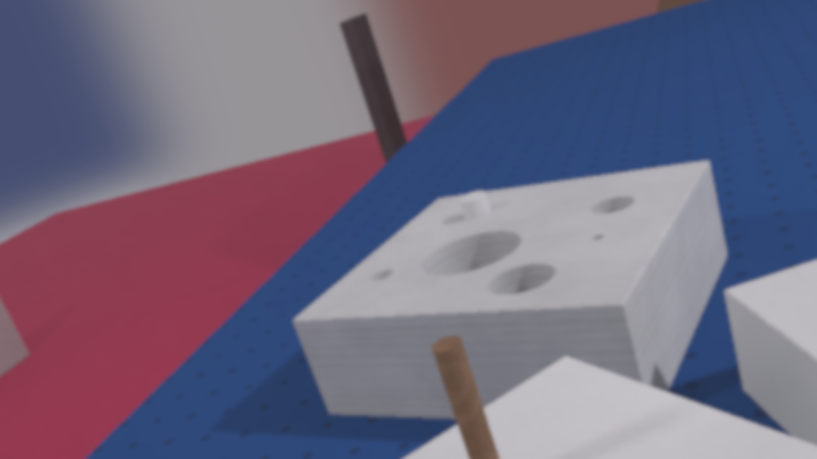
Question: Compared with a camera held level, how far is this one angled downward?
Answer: 17 deg

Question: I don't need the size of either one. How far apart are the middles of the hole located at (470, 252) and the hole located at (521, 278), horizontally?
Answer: 0.045 m

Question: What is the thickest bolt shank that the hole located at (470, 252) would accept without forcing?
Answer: 0.042 m

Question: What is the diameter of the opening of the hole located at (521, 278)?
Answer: 0.025 m

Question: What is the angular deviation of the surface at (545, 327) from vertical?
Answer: 0 deg

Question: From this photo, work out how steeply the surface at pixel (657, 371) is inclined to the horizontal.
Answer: 90 deg

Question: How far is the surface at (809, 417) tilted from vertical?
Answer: 0 deg

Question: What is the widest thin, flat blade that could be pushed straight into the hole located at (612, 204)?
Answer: 0.018 m

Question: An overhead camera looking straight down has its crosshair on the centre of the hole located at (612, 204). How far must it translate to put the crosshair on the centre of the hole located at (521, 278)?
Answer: 0.065 m

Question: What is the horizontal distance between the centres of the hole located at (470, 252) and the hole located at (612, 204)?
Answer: 0.060 m

